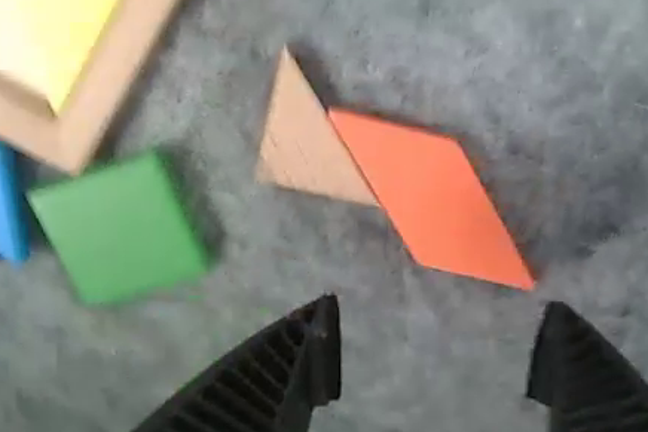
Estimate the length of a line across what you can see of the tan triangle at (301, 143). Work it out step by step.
Real size ≈ 2.2 cm
Opposite edges: (257, 169), (332, 126)
Size in pixels = √((332 − 257)² + (169 − 126)²) = 86 px
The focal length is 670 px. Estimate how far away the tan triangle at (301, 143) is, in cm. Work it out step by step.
Depth = focal length × real size / size in pixels = 670 × 2.2 / 86 = 17.1 cm
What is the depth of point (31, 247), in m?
0.18
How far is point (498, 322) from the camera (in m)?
0.20
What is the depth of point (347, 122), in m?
0.17
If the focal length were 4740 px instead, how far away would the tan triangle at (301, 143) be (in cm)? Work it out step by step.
Depth = focal length × real size / size in pixels = 4740 × 2.2 / 86 = 121.3 cm
